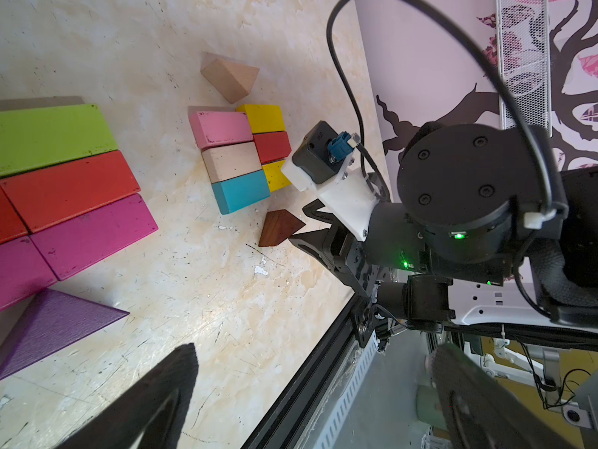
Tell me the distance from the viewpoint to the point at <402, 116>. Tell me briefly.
The point at <402, 116> is at a depth of 0.690m.
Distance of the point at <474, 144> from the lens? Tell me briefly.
The point at <474, 144> is at a depth of 0.131m.
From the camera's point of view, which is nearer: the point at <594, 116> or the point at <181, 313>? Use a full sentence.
Of the two, the point at <594, 116> and the point at <181, 313>, the one nearest the camera is the point at <181, 313>.
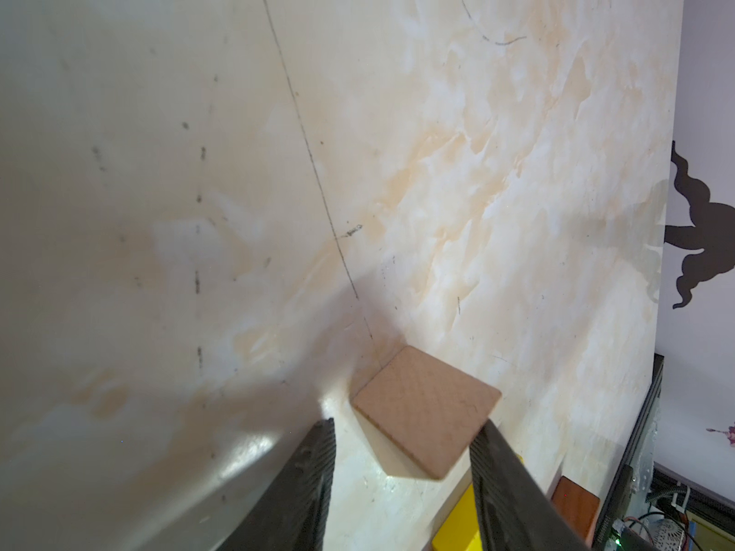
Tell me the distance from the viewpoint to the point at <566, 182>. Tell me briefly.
The point at <566, 182> is at a depth of 0.175m.
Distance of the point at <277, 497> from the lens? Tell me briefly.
The point at <277, 497> is at a depth of 0.069m.
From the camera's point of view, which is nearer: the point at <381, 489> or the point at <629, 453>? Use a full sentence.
Of the two, the point at <381, 489> and the point at <629, 453>, the one nearest the camera is the point at <381, 489>.
